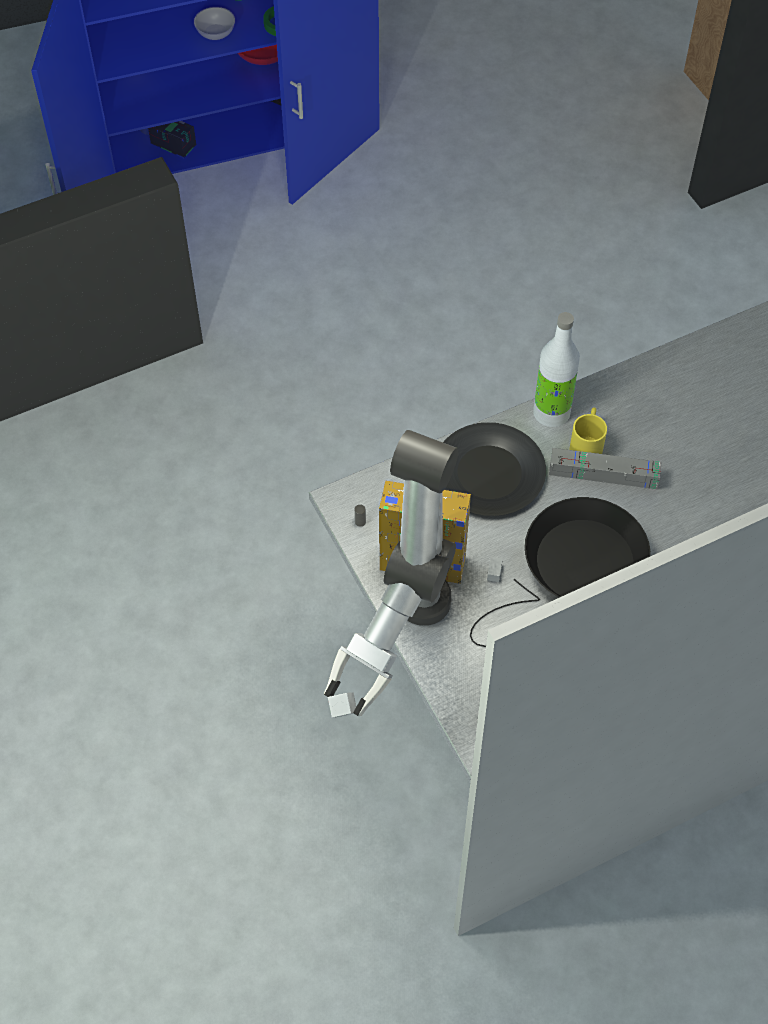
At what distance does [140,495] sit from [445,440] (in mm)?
1189

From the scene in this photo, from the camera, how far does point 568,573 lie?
9.923 ft

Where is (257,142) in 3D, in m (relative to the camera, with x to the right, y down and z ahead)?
(-0.380, -1.111, 4.748)

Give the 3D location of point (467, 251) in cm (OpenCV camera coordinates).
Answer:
(24.0, -74.7, 452.8)

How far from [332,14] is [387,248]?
669 millimetres

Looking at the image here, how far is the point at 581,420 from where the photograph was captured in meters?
3.142

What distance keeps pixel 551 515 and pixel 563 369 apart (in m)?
0.283

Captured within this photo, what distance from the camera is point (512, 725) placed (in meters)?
2.593

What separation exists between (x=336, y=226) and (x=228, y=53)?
568 mm

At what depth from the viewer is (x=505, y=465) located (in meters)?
3.157

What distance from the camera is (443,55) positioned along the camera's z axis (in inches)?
195.29

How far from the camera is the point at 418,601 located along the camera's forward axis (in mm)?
2626

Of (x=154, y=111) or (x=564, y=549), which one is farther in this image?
(x=154, y=111)

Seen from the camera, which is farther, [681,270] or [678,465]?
[681,270]

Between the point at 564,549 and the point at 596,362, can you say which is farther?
the point at 596,362

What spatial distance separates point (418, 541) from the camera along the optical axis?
2.581 m

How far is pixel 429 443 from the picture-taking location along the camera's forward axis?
8.300ft
